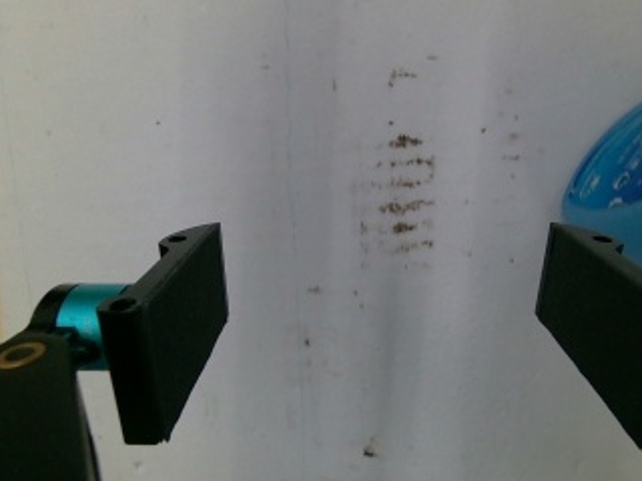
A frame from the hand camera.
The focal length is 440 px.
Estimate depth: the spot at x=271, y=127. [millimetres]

239

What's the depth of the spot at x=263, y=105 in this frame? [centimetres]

23.9

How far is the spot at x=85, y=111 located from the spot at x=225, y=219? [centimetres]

10.6

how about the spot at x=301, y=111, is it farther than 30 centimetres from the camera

nope

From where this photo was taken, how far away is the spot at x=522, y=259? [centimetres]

22.1

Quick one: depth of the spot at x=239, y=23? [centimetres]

23.5

